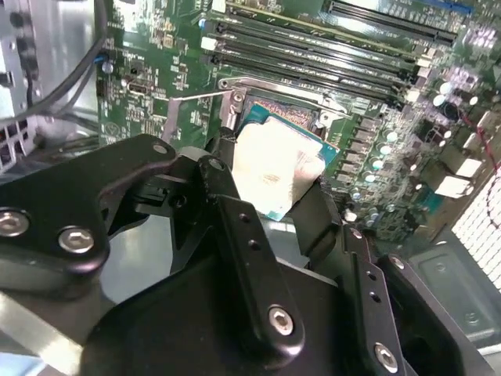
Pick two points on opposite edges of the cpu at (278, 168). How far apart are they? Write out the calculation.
Real size ≈ 4.0 cm
Edges: (235, 143), (309, 187)
Apparent size = √((309 − 235)² + (187 − 143)²) = 86 px
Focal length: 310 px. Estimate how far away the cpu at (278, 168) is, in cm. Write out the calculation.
Distance from the camera = focal length × real size ÷ apparent size = 310 × 4.0 ÷ 86 = 14.4 cm
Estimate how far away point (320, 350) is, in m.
0.069
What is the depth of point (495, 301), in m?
0.209
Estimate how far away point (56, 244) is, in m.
0.057
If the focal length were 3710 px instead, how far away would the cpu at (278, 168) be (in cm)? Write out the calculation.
Distance from the camera = focal length × real size ÷ apparent size = 3710 × 4.0 ÷ 86 = 172.6 cm
